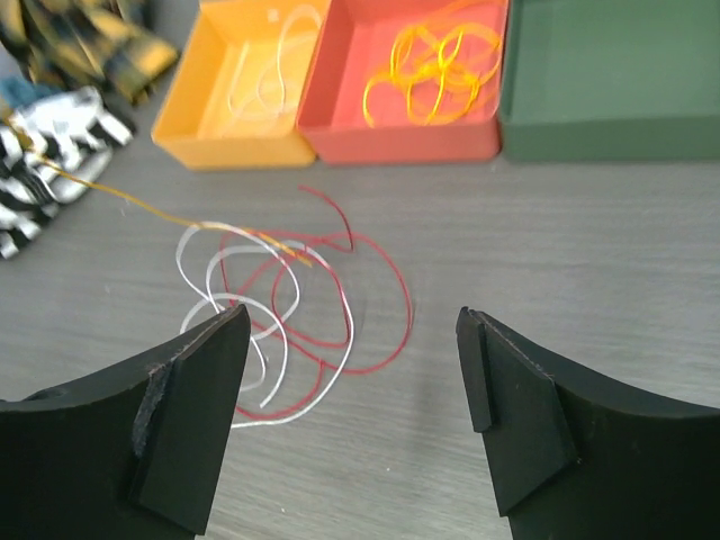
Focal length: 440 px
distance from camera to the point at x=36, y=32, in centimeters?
57.1 centimeters.
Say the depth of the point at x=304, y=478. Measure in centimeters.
35.2 centimeters.
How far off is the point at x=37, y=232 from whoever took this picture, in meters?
0.580 meters.
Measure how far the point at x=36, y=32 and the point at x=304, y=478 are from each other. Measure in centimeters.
64.8 centimeters.
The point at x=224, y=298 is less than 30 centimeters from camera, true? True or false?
False.
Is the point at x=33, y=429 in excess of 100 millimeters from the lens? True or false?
False.
